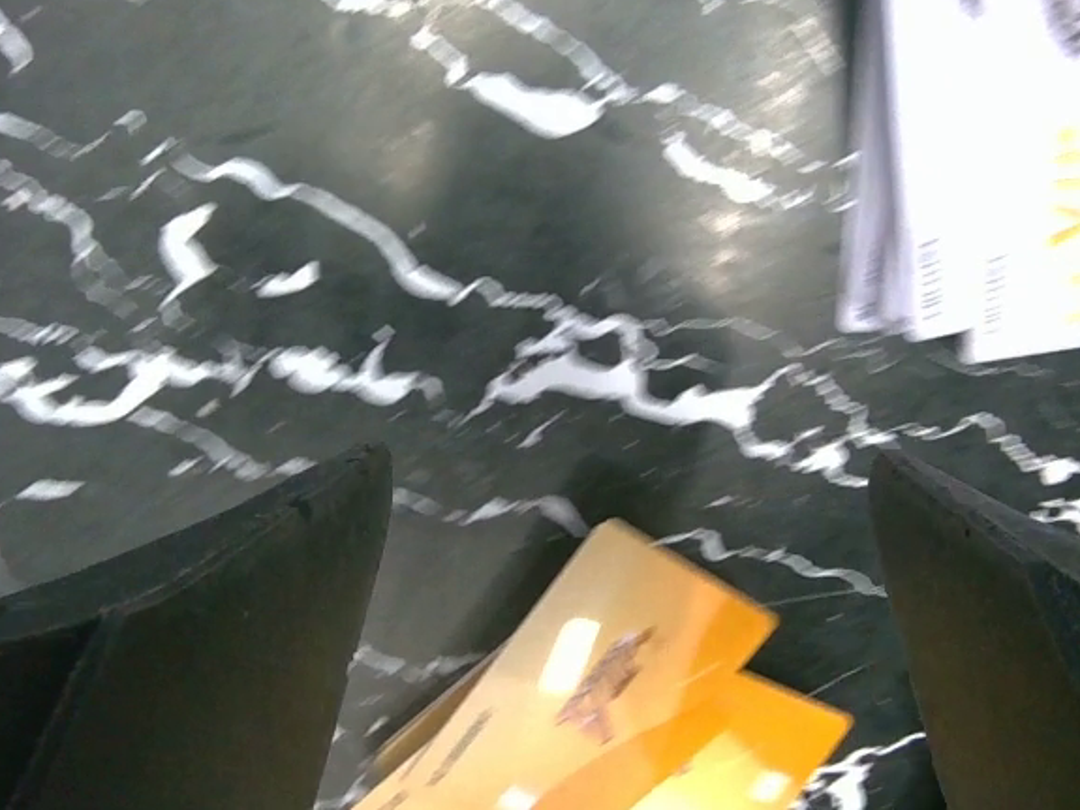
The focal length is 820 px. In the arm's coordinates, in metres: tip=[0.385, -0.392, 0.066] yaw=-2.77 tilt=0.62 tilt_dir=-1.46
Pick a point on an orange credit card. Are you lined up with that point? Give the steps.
Orange credit card: at (632, 645)
Where the gripper would land if lowered vertically: (594, 392)
Gap right in the image ≈ 0.007 m
Gap up in the image ≈ -0.060 m
Image right, in the arm's axes = (cos(yaw), sin(yaw)) = (cos(-2.77), sin(-2.77)) = (-0.932, -0.363)
Image up, in the arm's axes = (-sin(yaw), cos(yaw)) = (0.363, -0.932)
Move = gap right × image right + gap up × image up = 0.007 × (-0.932, -0.363) + (-0.060) × (0.363, -0.932) = (-0.028, 0.053) m
Goal = tip + move = (0.385, -0.392) + (-0.028, 0.053) = (0.357, -0.339) m
Length of the move = √((-0.028)² + 0.053²) = 0.060 m
Lined up (within 0.02 m)? 0.060 ≥ 0.02, so no
